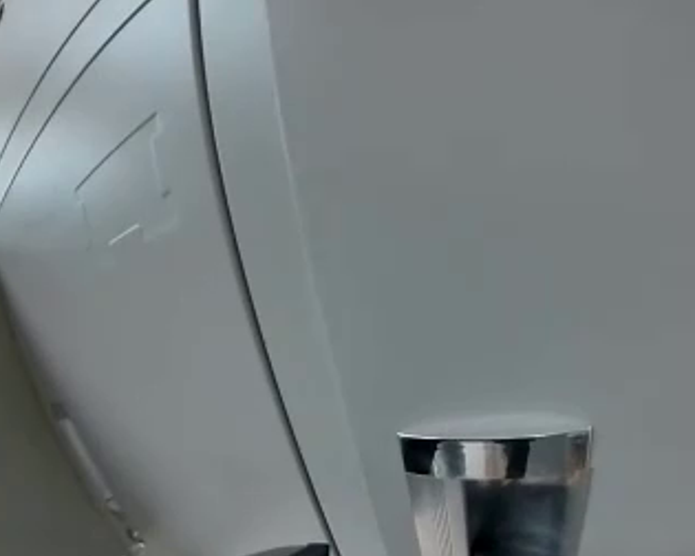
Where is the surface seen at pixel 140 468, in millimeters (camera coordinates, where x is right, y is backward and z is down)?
(-126, -162, 100)

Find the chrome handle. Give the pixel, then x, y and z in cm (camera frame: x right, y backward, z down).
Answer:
[493,479], at (3.7, -6.8, 5.0)

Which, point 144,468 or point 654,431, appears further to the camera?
point 144,468

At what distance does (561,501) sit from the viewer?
6.8 cm

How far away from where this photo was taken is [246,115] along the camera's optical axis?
89 mm

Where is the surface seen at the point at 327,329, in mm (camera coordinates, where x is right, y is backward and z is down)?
(-5, -87, 13)

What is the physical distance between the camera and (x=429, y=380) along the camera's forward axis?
75 mm

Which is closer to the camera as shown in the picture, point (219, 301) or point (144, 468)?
point (219, 301)

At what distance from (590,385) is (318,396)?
7.1 cm

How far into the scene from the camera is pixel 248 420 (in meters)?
0.108

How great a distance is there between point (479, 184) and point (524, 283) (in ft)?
0.072

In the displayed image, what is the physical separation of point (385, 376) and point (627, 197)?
0.221 ft

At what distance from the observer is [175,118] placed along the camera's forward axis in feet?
0.332

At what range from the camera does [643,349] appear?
2.05 inches

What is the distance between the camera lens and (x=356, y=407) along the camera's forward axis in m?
0.087

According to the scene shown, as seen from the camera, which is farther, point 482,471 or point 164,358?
point 164,358

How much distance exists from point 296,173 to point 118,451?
0.198 metres

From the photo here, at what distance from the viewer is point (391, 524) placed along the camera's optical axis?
88mm
